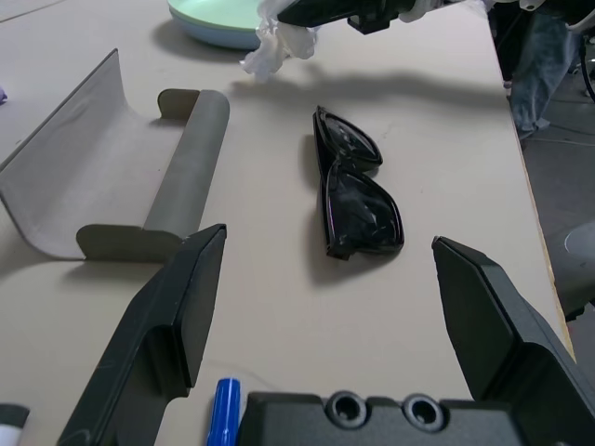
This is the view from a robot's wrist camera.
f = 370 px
Q1. Where along the depth axis is the sunglasses at column 358, row 199, counting from the camera? Measure in centimeters. Answer in JSON.
A1. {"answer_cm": 22.4}

Q2. Distance of the sunglasses at column 358, row 199 relative to point column 439, row 348? Measure in centimeters. Answer in JSON.
A2. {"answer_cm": 9.5}

Q3. Give the depth of point column 418, row 295 relative to the camera. Measure in centimeters. Answer in JSON.
A3. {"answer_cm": 19.7}

Q4. how far away is point column 271, row 339 from the camera in this shot
Measure in centimeters. Answer in JSON.
A4. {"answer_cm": 17.4}

Q5. Along the viewing direction, how far away is point column 456, row 81? Measure in centimeters. Answer in JSON.
A5. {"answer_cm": 39.0}

Q6. Judging by depth only, is point column 439, row 348 nearer to the viewer than point column 81, row 89? Answer in JSON.
A6. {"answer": true}

Q7. Estimate the real-world distance between point column 369, row 360 and point column 271, row 339. Measure in centimeters. Answer in JSON.
A7. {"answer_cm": 4.6}

